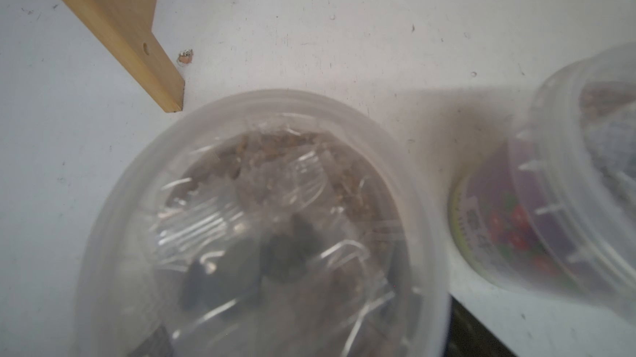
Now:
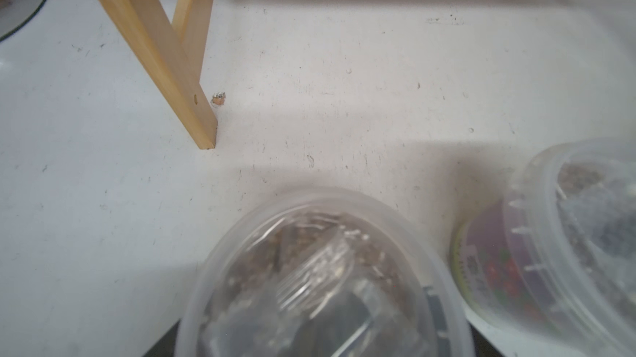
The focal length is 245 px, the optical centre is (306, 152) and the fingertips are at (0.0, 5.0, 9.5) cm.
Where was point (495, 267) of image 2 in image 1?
[499, 217]
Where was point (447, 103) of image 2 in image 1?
[446, 46]
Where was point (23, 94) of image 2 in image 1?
out of view
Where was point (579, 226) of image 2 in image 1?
[609, 156]
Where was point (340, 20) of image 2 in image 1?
out of view
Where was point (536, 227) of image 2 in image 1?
[552, 160]
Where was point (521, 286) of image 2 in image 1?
[530, 235]
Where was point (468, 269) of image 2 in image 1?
[468, 225]
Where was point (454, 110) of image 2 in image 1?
[454, 53]
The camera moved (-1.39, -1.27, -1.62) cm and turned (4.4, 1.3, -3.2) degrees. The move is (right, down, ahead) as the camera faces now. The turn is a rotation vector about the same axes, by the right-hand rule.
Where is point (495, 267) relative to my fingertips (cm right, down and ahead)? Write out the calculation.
Match in image 1: (499, 217)
Lens distortion: small, but non-square pixels can throw off triangulation
Estimated depth ≈ 9.7 cm
Right of the camera ≈ 7.5 cm
Down from the camera ≈ 4.2 cm
From the fingertips = (right, down, depth) − fingertips = (7.5, 4.2, 9.7) − (0.0, 5.0, 9.5) = (7.5, -0.8, 0.2) cm
Is that point where the fingertips would close? no
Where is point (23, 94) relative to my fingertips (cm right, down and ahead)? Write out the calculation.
Match in image 1: out of view, so can't triangulate
Estimated depth ≈ 16.2 cm
Right of the camera ≈ -18.8 cm
Down from the camera ≈ -3.7 cm
From the fingertips = (right, down, depth) − fingertips = (-18.8, -3.7, 16.2) − (0.0, 5.0, 9.5) = (-18.8, -8.7, 6.7) cm
Is that point where the fingertips would close? no
